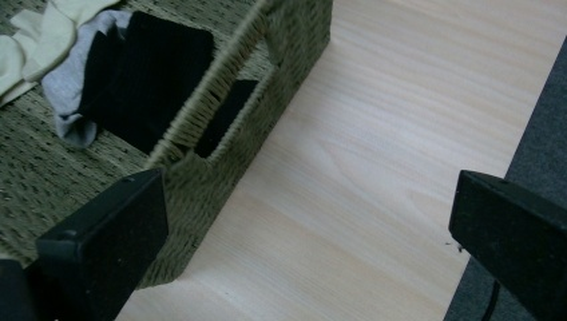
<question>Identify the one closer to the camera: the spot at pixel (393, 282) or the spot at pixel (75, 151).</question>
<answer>The spot at pixel (393, 282) is closer.</answer>
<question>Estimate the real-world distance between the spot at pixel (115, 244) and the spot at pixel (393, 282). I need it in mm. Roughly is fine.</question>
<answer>Close to 207 mm.</answer>
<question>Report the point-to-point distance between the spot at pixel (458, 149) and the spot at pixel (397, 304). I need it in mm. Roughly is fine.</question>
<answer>132 mm or so.</answer>
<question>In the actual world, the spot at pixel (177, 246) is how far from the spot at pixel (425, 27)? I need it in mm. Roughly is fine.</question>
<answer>I get 285 mm.</answer>
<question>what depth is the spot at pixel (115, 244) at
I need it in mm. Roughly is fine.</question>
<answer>It's 64 mm away.</answer>
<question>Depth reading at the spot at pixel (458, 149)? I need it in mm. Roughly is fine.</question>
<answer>Looks like 237 mm.</answer>
